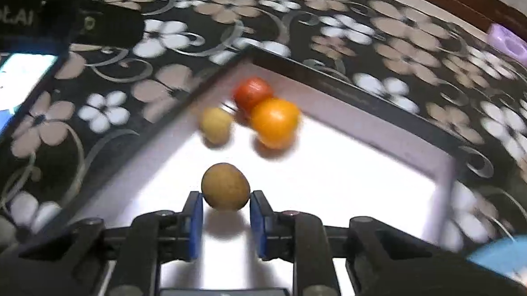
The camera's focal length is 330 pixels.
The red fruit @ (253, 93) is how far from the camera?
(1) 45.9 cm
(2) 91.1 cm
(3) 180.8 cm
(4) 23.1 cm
(4) 23.1 cm
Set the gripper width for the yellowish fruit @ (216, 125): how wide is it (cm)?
2.3 cm
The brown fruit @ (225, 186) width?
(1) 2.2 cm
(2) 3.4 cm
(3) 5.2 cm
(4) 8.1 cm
(1) 2.2 cm
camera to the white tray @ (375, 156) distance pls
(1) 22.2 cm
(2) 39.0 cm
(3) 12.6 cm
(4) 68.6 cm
(1) 22.2 cm
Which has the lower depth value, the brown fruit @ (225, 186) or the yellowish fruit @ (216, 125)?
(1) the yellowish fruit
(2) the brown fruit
(2) the brown fruit
